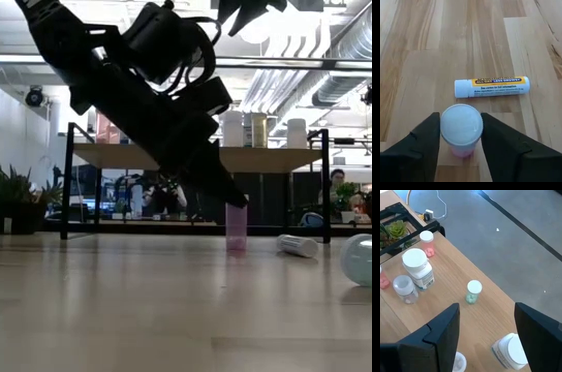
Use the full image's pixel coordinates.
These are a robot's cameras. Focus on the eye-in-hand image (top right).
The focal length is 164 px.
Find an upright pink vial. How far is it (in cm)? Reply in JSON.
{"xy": [460, 131], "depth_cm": 9.4}
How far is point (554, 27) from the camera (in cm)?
21.2
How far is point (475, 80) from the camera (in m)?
0.166
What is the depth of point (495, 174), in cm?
8.1
